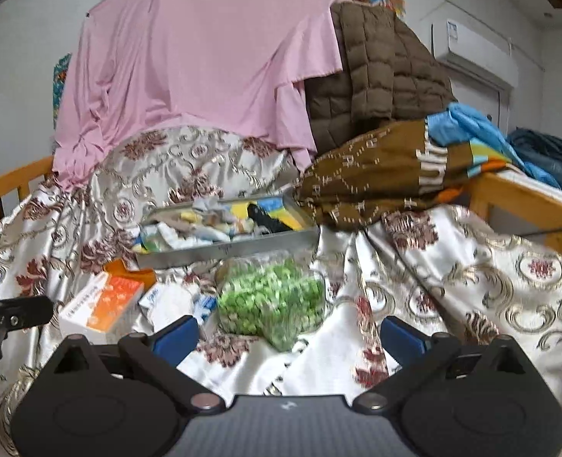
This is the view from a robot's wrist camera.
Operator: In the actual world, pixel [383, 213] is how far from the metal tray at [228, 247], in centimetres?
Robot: 30.3
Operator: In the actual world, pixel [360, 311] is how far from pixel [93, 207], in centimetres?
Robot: 65.2
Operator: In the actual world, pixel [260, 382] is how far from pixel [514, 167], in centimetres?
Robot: 57.5
